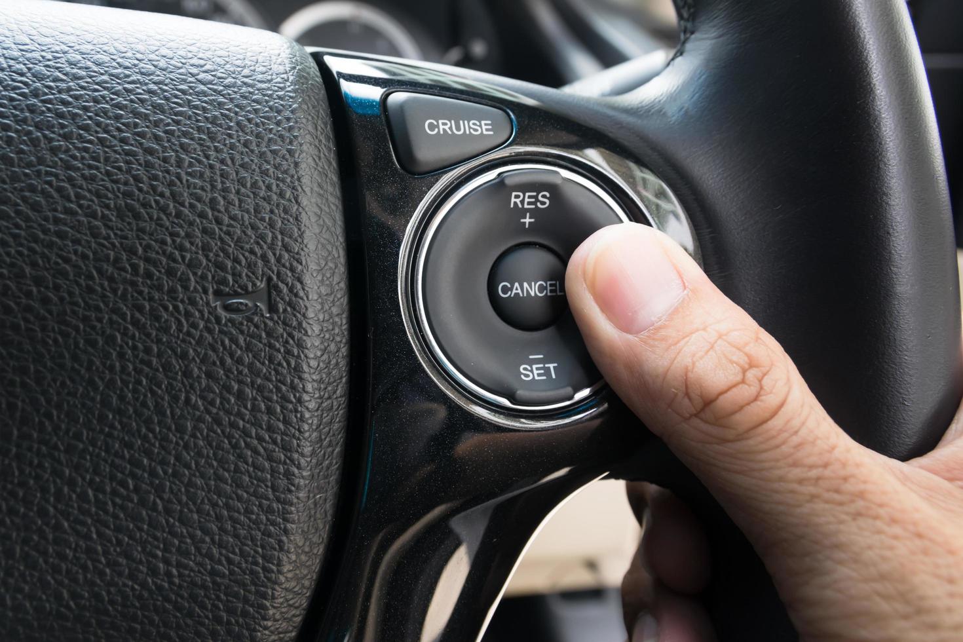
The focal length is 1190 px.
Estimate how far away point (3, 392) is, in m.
0.16
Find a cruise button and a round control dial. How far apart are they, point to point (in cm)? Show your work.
Cruise button: at (442, 130), depth ≈ 19.2 cm
Round control dial: at (510, 285), depth ≈ 19.2 cm
Gap across the image ≈ 2.7 cm
Depth gap = 19.2 - 19.2 = 0.0 cm
Total distance = √(gap across the image² + depth gap²) = √(2.7² + 0.0²) = 2.7 cm
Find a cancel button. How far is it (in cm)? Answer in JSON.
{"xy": [528, 287], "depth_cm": 19.3}
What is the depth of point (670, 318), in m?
0.19
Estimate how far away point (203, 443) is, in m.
0.17
